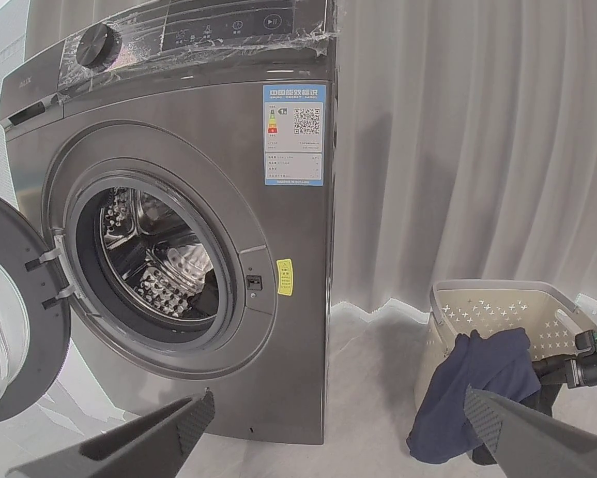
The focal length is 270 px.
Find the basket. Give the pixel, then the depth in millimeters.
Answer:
(500,286), 561 millimeters

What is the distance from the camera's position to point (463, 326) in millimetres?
607

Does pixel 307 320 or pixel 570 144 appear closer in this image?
pixel 307 320

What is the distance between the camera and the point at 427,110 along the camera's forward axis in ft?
2.56

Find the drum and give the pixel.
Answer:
(150, 255)

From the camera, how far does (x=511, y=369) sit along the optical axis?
0.31 m

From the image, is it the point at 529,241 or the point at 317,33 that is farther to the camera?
the point at 529,241

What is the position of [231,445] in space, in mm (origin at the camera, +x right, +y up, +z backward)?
(-182, -505, -551)

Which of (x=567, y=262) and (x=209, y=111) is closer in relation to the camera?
(x=209, y=111)

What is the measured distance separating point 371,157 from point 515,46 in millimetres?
620

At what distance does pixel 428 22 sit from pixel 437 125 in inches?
13.90

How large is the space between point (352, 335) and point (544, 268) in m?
0.89

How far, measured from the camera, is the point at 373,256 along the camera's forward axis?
919 mm

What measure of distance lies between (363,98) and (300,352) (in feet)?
2.49

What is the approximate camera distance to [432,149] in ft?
2.65

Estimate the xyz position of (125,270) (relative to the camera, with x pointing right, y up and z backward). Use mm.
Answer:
(-441, -74, -625)

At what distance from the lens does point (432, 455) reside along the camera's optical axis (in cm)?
39.8

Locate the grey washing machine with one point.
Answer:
(181,206)

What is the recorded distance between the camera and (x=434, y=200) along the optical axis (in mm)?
843

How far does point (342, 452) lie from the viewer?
52.2 cm
